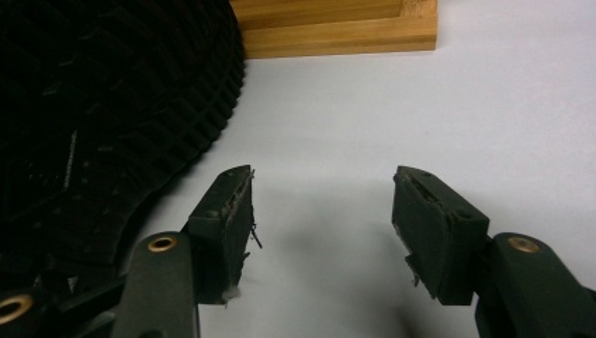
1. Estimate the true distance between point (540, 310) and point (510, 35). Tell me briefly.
The actual distance between point (540, 310) and point (510, 35) is close to 16.5 cm.
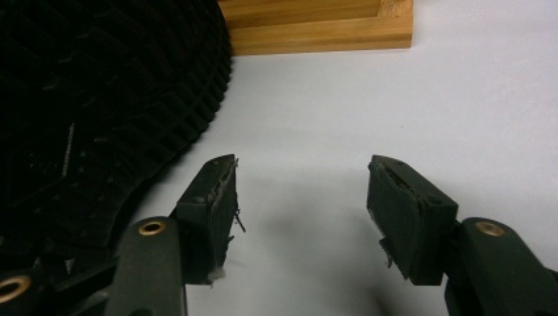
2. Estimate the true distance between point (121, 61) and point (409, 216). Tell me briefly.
The actual distance between point (121, 61) and point (409, 216) is close to 12.4 cm.
